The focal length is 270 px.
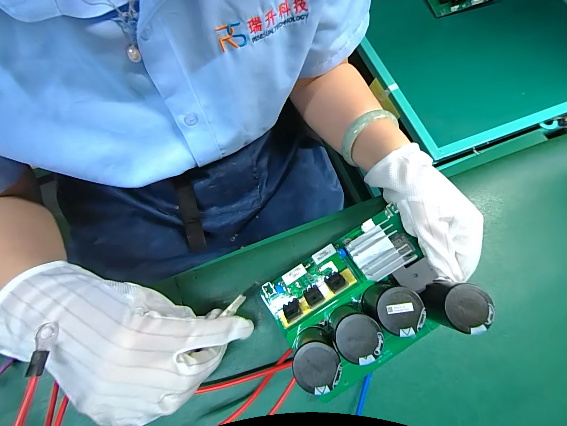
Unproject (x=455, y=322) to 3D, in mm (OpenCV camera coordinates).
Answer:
(121, 77, 189)

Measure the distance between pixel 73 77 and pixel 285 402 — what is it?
32.4 cm

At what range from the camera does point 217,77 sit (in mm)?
246

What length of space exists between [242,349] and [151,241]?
21.6 centimetres

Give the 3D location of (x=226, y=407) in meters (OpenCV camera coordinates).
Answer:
(-0.051, 0.175, 0.242)

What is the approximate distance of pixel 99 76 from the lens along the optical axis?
0.701 ft

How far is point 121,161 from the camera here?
269 mm

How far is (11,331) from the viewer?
177 millimetres

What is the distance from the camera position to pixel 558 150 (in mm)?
330

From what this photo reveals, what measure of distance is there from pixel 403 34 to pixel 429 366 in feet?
3.279

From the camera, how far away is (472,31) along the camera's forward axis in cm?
79.5

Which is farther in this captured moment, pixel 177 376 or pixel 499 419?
pixel 499 419

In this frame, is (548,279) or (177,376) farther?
(548,279)

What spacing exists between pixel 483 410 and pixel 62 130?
452mm

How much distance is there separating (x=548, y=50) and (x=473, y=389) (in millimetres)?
871

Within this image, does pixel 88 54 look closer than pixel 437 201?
Yes

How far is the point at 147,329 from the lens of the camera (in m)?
0.170

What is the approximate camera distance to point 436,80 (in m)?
0.868

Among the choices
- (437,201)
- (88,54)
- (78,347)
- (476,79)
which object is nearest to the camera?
(78,347)

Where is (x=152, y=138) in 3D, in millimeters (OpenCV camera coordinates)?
(-133, -75, 272)

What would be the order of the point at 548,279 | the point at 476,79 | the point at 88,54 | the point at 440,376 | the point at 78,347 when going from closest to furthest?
the point at 78,347, the point at 88,54, the point at 440,376, the point at 548,279, the point at 476,79

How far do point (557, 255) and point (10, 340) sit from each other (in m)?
0.512

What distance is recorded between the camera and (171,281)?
0.268 m
